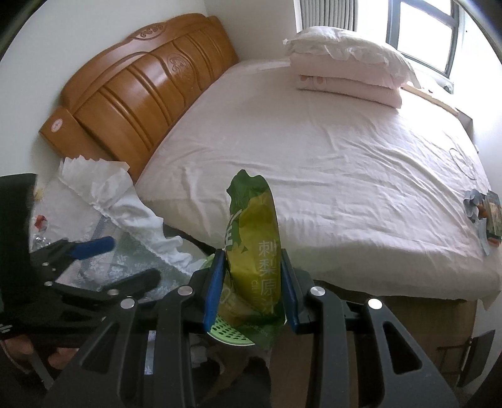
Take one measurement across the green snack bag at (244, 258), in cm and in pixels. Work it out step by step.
Physical span ≈ 3.3 cm
Opposite edges: (226, 257), (279, 261)
Apparent span = √((279 − 226)² + (261 − 257)²) = 53 px
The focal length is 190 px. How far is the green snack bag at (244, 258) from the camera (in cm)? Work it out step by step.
Depth = focal length × physical span ÷ apparent span = 190 × 3.3 ÷ 53 = 11.8 cm
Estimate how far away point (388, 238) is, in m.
0.46
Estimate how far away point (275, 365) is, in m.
0.72
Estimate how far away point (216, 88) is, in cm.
106.2
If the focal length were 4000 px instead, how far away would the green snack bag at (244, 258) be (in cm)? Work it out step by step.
Depth = focal length × physical span ÷ apparent span = 4000 × 3.3 ÷ 53 = 249.1 cm
